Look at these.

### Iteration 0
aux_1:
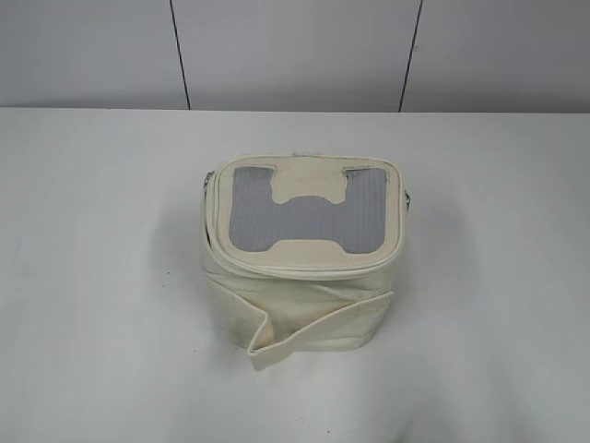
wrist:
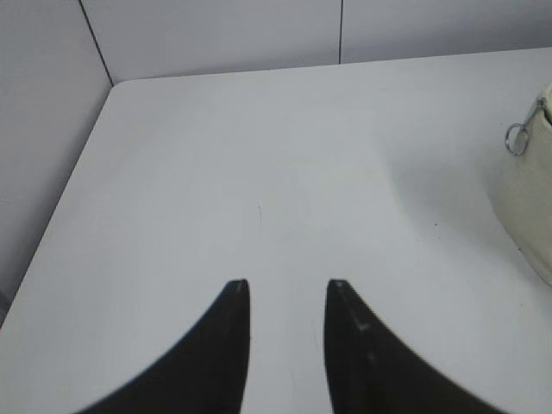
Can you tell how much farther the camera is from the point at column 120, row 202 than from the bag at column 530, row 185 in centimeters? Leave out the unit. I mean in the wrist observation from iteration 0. 12.9
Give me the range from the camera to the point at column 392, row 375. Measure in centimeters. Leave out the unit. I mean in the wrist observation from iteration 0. 7.3

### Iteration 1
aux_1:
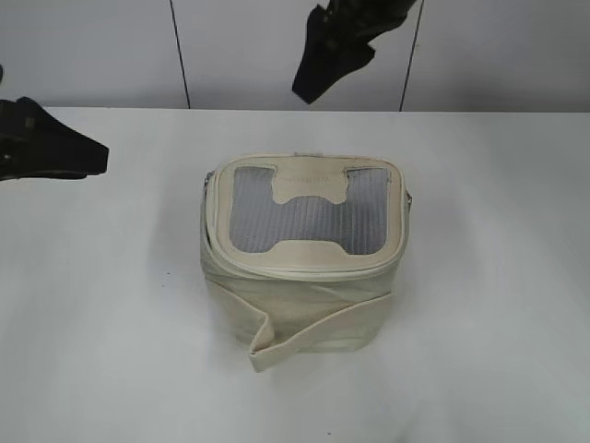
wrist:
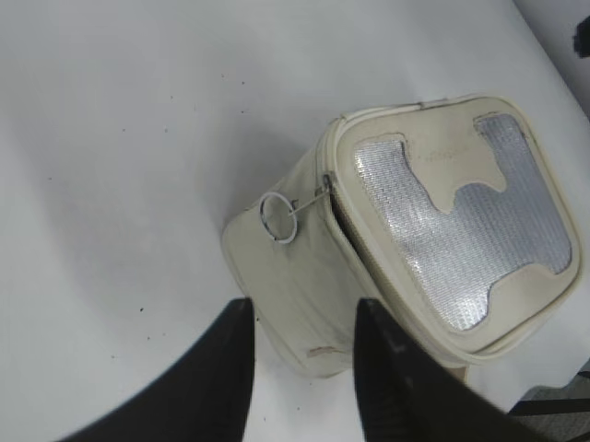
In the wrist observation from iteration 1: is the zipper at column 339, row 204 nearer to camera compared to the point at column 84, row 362 Yes
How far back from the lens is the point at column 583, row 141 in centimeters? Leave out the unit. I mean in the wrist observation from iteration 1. 67.4
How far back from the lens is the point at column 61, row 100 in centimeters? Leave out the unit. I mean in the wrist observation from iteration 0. 57.1
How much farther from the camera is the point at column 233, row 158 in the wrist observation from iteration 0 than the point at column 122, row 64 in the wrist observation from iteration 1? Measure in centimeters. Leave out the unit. 20.6
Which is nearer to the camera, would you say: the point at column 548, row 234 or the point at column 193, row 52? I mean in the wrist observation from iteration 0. point at column 548, row 234
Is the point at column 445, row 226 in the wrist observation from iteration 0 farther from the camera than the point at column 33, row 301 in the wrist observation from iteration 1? Yes
